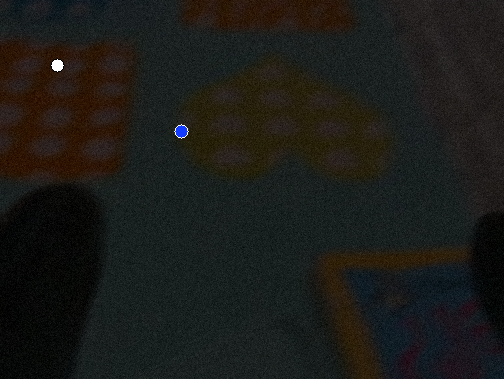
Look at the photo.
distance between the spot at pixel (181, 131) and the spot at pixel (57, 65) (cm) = 10.3
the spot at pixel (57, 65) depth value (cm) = 37.2
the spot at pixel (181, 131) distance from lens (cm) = 33.6
